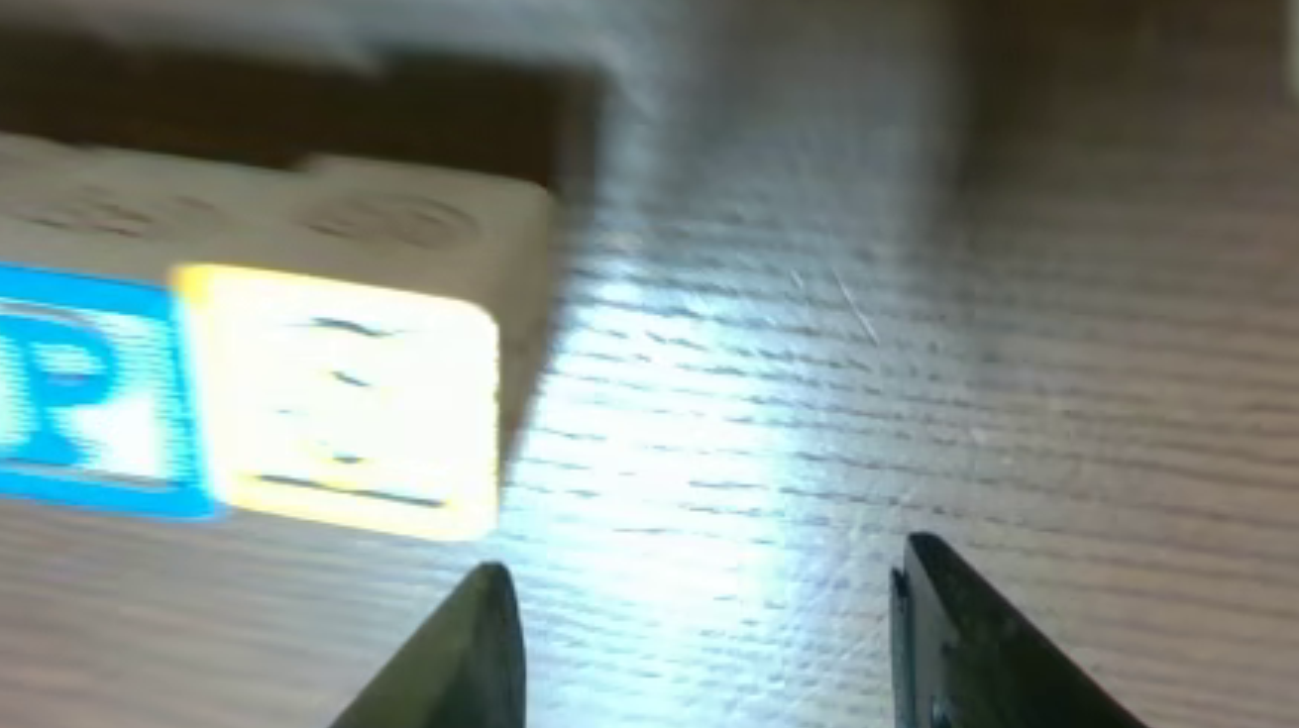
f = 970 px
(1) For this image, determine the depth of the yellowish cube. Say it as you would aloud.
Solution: ninety-seven millimetres
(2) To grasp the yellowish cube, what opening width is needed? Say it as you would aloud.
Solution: thirty-one millimetres
